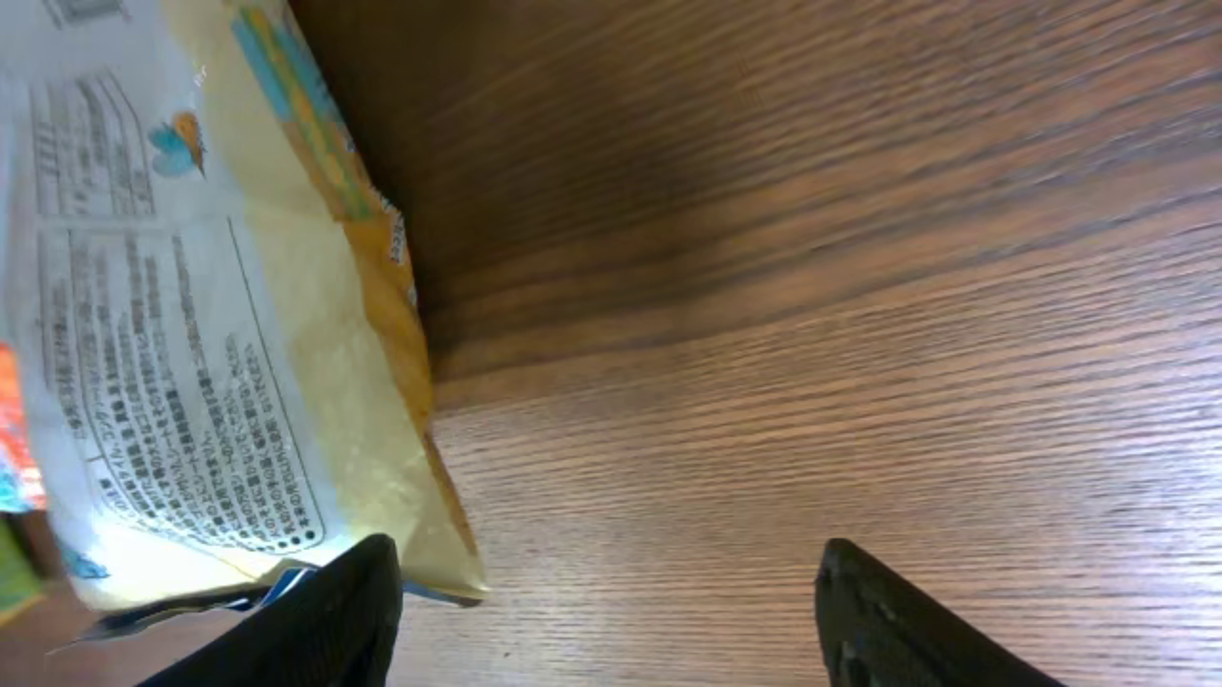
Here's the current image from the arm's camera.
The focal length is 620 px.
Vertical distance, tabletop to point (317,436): 2.1 in
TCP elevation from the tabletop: 2.6 in
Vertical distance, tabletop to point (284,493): 2.4 in
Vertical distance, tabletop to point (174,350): 2.4 in
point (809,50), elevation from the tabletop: 0.0 in
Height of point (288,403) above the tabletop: 2.1 in
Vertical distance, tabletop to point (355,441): 2.0 in
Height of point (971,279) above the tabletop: 0.0 in
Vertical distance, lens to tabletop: 5.4 in
